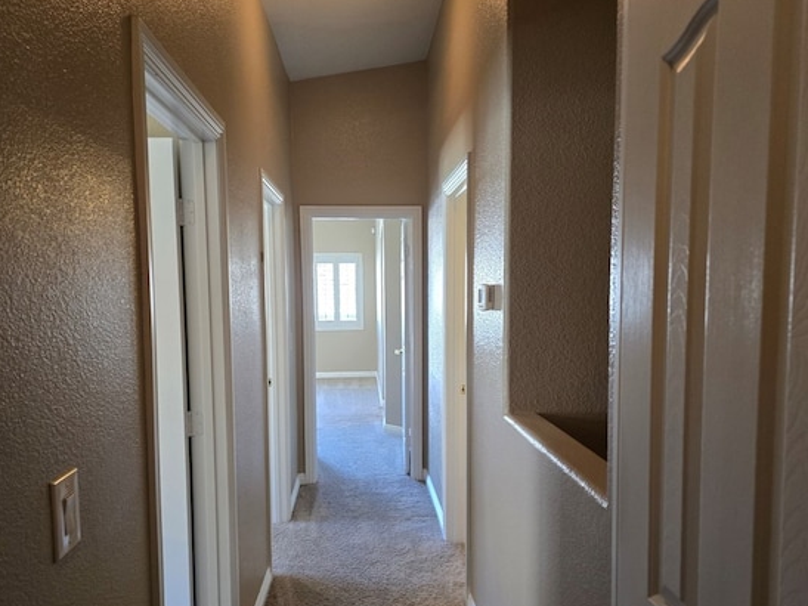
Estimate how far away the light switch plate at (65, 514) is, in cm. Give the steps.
Edges: (63, 474), (67, 554)
Physical size ≈ 12.4 cm
Size in pixels = √((67 - 63)² + (554 - 474)²) = 80 px
Focal length ≈ 620 px
Depth = focal length × physical size / size in pixels = 620 × 12.4 / 80 = 96.1 cm
